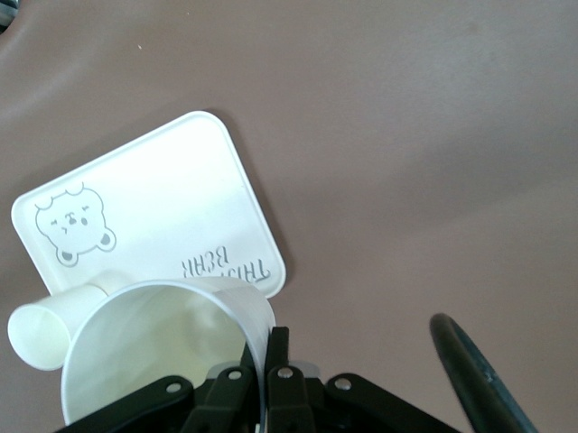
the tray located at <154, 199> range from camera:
40.8 centimetres
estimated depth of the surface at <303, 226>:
38.6 centimetres
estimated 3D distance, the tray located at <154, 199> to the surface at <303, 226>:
17.8 centimetres
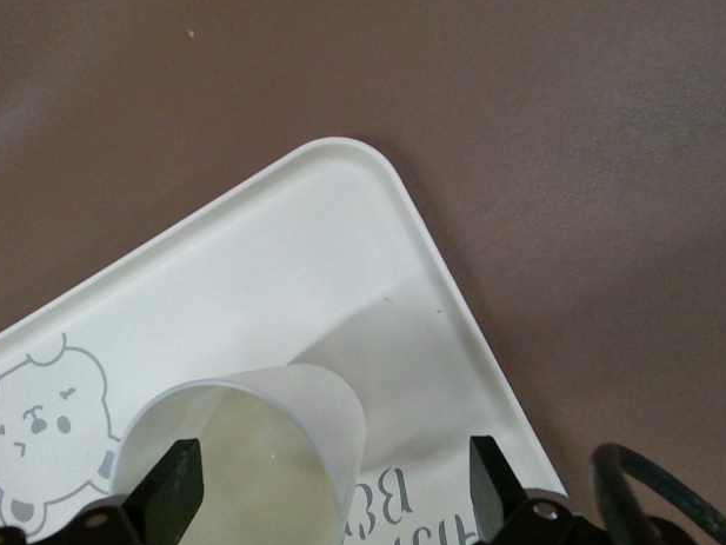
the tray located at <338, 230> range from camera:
21.1 centimetres
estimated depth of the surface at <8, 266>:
25.6 centimetres
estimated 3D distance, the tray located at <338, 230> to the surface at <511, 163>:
8.2 centimetres
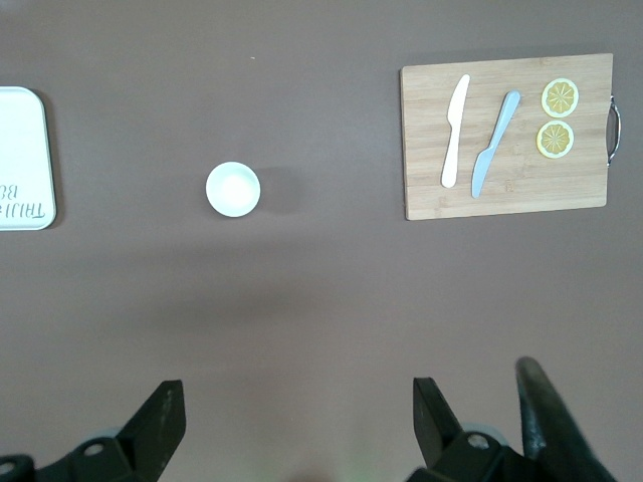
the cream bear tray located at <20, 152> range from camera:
61.1 centimetres
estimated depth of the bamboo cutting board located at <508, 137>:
61.5 centimetres
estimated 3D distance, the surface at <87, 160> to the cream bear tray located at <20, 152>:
10.4 centimetres
